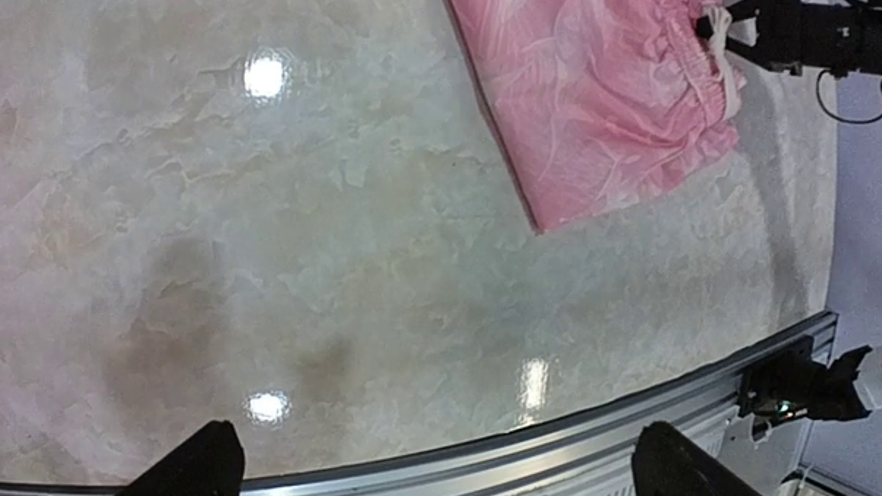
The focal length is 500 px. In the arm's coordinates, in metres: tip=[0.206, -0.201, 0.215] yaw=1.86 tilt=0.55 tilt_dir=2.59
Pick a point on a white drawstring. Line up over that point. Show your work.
White drawstring: at (721, 18)
Going straight down, the gripper lands at: (289, 262)
Offset right in the image: about 0.347 m
Offset up in the image: about 0.190 m
Image right, in the arm's axes = (cos(yaw), sin(yaw)) = (cos(1.86), sin(1.86)) = (-0.285, 0.958)
Image up, in the arm's axes = (-sin(yaw), cos(yaw)) = (-0.958, -0.285)
Move = offset right * image right + offset up * image up = 0.347 * (-0.285, 0.958) + 0.190 * (-0.958, -0.285) = (-0.281, 0.278) m
Target = tip + move = (0.206, -0.201) + (-0.281, 0.278) = (-0.075, 0.077) m
Distance to move = sqrt((-0.281)^2 + 0.278^2) = 0.395 m
Lined up before the move (within 0.02 m)? 0.395 >= 0.02, so no
